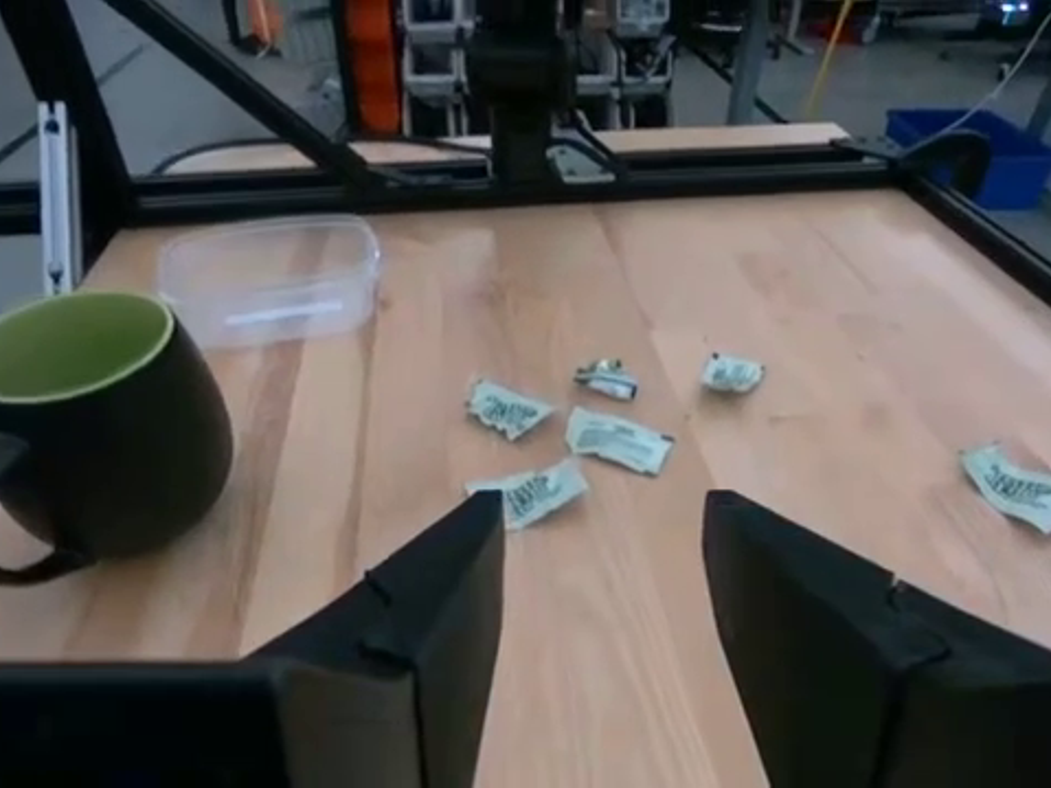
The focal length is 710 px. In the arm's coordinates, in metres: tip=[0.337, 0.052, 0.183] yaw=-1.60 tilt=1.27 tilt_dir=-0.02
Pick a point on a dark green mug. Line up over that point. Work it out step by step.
Dark green mug: at (86, 396)
Spot straight below the gripper: below the image
Error right in the image ≈ -0.188 m
Error up in the image ≈ 0.143 m
Image right, in the arm's axes = (cos(yaw), sin(yaw)) = (cos(-1.60), sin(-1.60)) = (-0.029, -1.000)
Image up, in the arm's axes = (-sin(yaw), cos(yaw)) = (1.000, -0.029)
Move = error right * image right + error up * image up = -0.188 * (-0.029, -1.000) + 0.143 * (1.000, -0.029) = (0.148, 0.184) m
Goal = tip + move = (0.337, 0.052) + (0.148, 0.184) = (0.485, 0.236) m
Length of the move = sqrt(0.148^2 + 0.184^2) = 0.236 m
Lined up before moving (within 0.02 m)? 0.236 >= 0.02, so no
